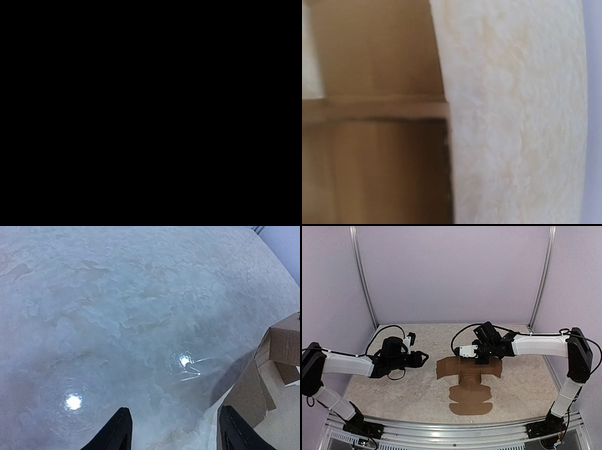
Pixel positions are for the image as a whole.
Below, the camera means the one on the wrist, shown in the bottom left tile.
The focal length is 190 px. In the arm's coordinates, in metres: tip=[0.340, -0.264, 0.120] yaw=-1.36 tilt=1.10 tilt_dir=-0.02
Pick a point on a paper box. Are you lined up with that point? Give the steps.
Paper box: at (290, 344)
Spot straight below the gripper: (133, 423)
Error right in the picture ≈ 0.150 m
Error up in the picture ≈ 0.070 m
Picture right, in the arm's axes = (cos(yaw), sin(yaw)) = (cos(-1.36), sin(-1.36)) = (0.209, -0.978)
Picture up, in the arm's axes = (-sin(yaw), cos(yaw)) = (0.978, 0.209)
Move = error right × picture right + error up × picture up = 0.150 × (0.209, -0.978) + 0.070 × (0.978, 0.209) = (0.100, -0.132) m
Goal = tip + move = (0.340, -0.264) + (0.100, -0.132) = (0.440, -0.396) m
Distance to move = √(0.100² + (-0.132)²) = 0.166 m
Lined up (within 0.02 m)? 0.166 ≥ 0.02, so no
